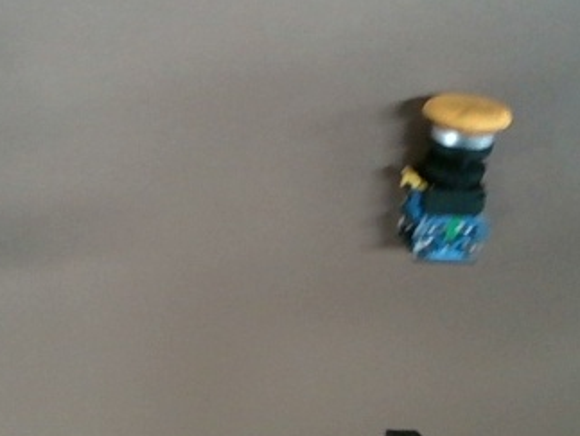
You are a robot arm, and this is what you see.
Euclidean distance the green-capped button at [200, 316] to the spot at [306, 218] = can't see any green-capped button
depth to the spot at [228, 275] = 36.6 cm
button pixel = [469, 113]
